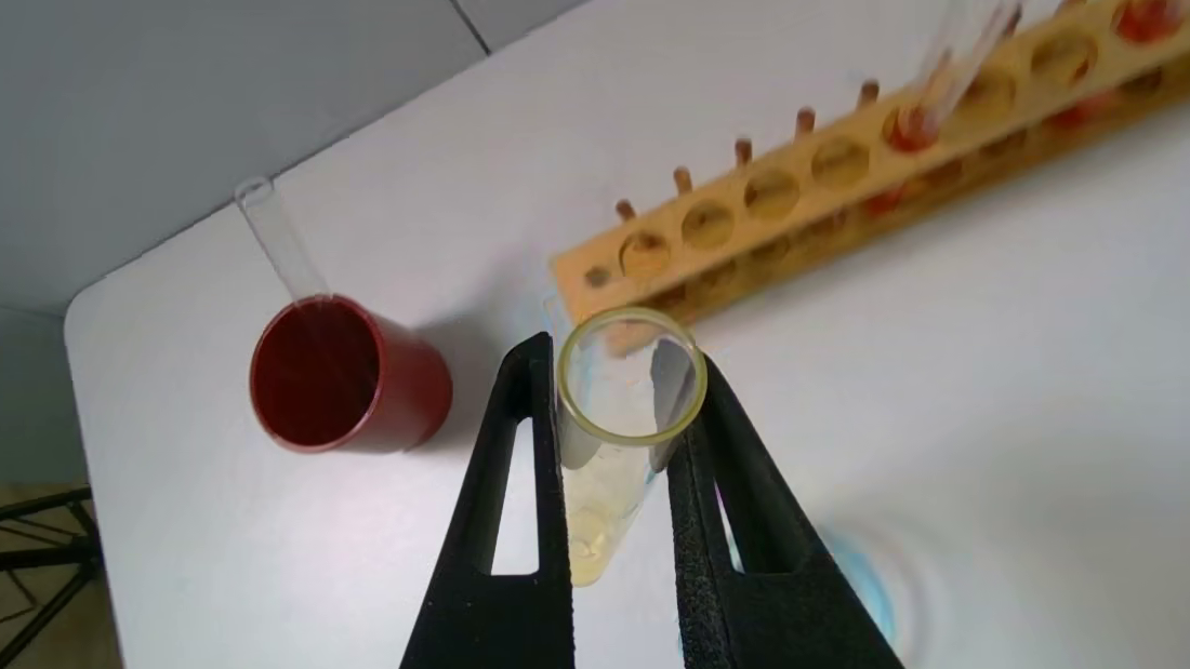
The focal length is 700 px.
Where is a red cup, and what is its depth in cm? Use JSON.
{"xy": [347, 374], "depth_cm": 42.9}
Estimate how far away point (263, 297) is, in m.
0.491
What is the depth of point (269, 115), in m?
0.440
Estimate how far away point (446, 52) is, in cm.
44.2
